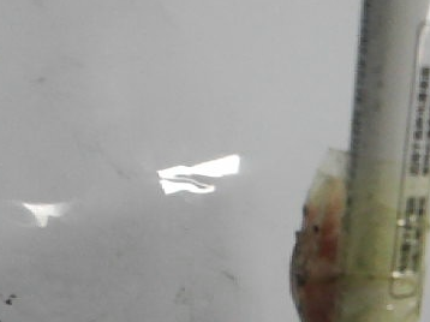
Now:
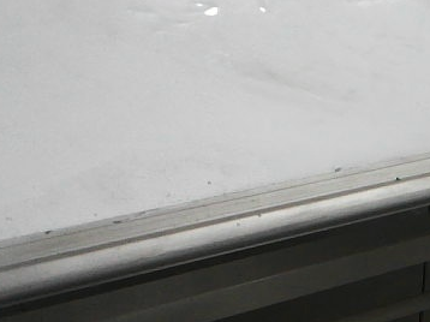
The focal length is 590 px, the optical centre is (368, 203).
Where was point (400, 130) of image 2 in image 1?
out of view
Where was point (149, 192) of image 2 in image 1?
out of view
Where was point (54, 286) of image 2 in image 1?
out of view
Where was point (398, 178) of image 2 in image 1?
out of view
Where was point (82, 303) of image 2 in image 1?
out of view
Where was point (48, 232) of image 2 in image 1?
out of view
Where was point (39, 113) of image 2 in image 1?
out of view
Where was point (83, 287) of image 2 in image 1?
out of view
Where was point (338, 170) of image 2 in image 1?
out of view
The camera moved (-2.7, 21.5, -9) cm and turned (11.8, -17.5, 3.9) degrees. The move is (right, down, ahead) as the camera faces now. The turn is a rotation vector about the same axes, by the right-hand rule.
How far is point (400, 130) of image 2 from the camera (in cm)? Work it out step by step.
In image 1: out of view, so can't triangulate
Depth ≈ 25.6 cm
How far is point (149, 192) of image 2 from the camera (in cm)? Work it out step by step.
In image 1: out of view, so can't triangulate
Depth ≈ 22.6 cm
